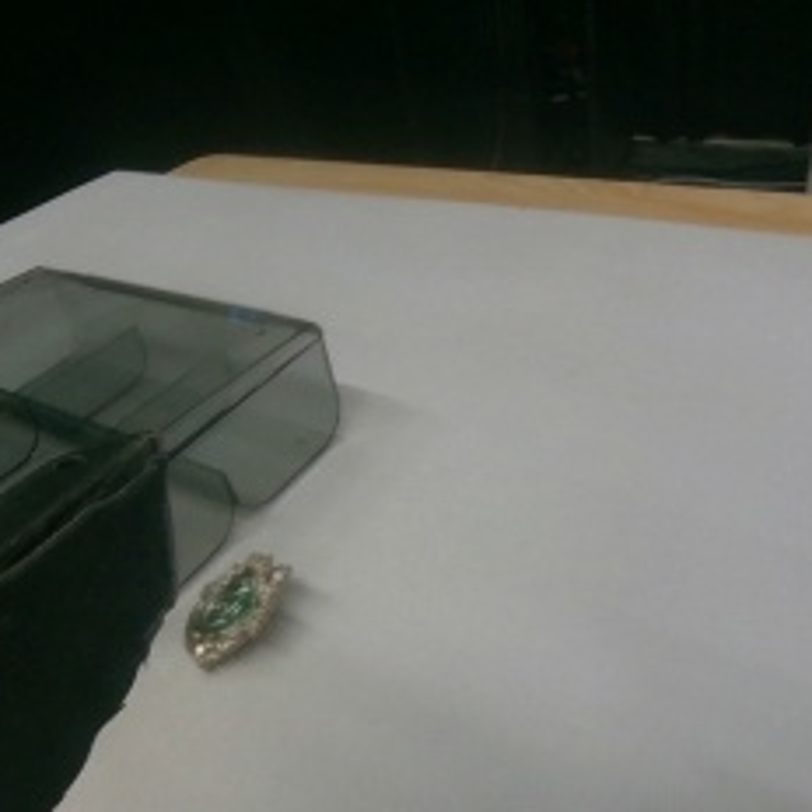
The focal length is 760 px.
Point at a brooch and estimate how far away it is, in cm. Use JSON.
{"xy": [236, 614], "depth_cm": 22.8}
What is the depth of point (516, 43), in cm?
157.7
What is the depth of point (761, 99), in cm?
204.9
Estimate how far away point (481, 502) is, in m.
0.265
